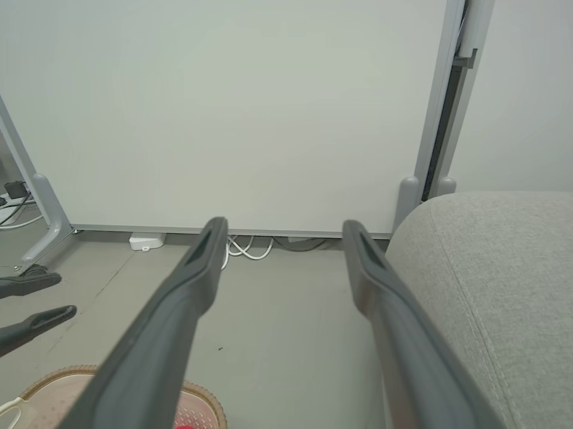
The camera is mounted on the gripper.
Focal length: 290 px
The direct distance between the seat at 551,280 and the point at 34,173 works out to forty-two inches.
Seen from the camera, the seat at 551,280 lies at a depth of nine inches.
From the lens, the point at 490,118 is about twenty-three inches away.
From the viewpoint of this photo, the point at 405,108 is twenty-three inches away.
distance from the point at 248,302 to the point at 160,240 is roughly fourteen inches
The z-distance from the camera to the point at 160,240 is thirty-four inches.
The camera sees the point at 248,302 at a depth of twenty-seven inches.
